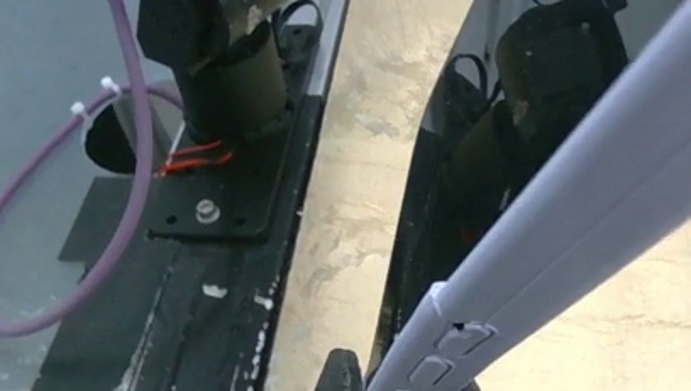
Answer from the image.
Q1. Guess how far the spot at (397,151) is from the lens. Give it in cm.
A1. About 46.0 cm.

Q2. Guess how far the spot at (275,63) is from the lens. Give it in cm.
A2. About 44.5 cm.

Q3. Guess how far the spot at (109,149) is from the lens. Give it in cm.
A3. About 48.0 cm.

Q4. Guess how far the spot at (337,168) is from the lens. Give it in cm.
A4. About 45.6 cm.

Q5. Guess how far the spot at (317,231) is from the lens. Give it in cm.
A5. About 42.1 cm.

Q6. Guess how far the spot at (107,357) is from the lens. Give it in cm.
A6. About 37.0 cm.

